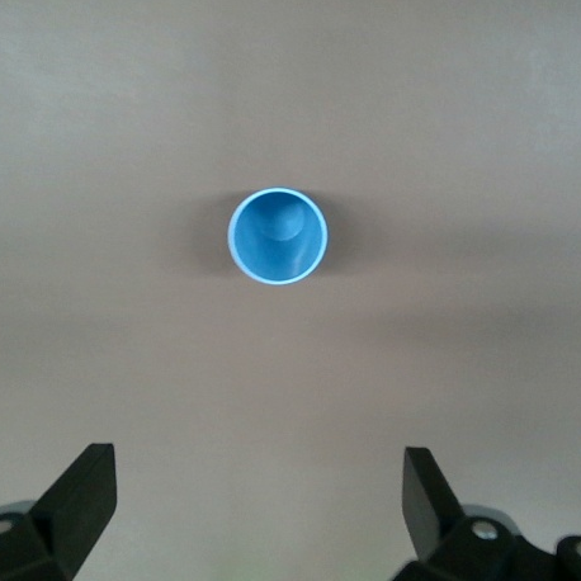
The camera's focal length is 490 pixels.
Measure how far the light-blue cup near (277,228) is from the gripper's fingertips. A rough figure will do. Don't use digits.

three hundred fifty millimetres

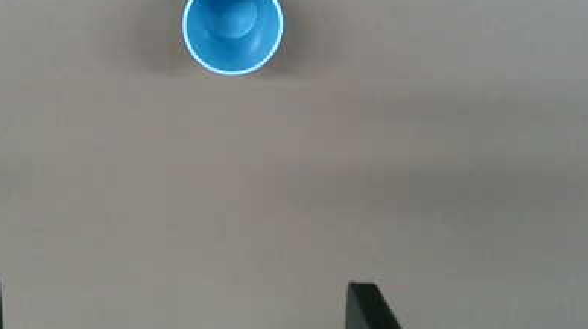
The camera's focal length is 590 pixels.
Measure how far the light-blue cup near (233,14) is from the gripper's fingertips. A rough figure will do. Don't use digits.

four hundred thirteen millimetres

